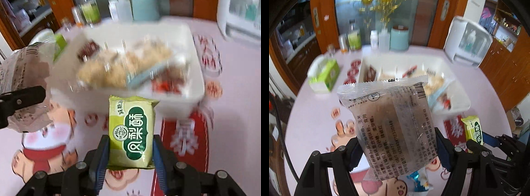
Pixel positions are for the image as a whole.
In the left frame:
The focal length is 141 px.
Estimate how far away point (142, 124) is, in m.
0.11
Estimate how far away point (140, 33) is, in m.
0.36
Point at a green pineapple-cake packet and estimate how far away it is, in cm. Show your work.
Position in the image: (131, 134)
Endpoints: (109, 131), (153, 133)
Size in the image = √((153 − 109)² + (133 − 131)²) = 44 px
Physical size ≈ 3.7 cm
Distance = focal length × physical size / size in the image = 141 × 3.7 / 44 = 11.9 cm
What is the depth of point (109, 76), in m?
0.32
